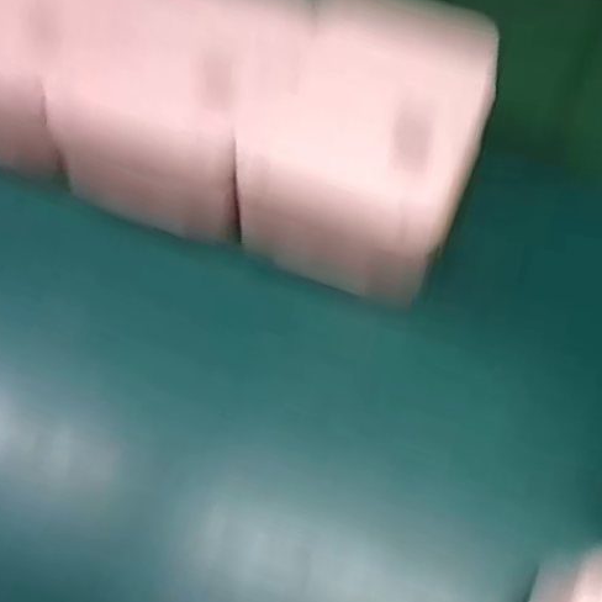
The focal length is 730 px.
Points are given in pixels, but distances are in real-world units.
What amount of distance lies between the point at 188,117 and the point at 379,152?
3.53 inches

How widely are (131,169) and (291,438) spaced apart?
29.6 centimetres

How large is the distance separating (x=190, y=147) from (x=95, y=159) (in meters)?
0.05

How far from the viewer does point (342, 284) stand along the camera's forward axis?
36.8 centimetres

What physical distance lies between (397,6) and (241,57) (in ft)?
0.28

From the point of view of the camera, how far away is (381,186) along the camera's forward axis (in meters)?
0.33

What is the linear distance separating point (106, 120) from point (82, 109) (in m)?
0.01

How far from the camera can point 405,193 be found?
327 mm

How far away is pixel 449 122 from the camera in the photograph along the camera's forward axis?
0.34m

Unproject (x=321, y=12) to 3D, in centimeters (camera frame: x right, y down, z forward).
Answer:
(1.1, -14.8, 38.7)

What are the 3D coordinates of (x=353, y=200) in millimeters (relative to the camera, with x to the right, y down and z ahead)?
(24, -45, 329)

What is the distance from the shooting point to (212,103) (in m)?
0.35

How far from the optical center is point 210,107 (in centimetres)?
34.9

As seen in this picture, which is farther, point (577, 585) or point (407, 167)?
point (407, 167)

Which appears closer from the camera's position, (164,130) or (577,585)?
(577,585)

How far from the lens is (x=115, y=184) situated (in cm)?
37.1

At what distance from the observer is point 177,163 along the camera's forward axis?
34.9cm

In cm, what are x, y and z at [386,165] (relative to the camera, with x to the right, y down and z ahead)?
(3.9, -6.1, 33.4)

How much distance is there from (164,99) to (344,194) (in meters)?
0.10

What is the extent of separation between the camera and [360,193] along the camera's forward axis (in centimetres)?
32.8
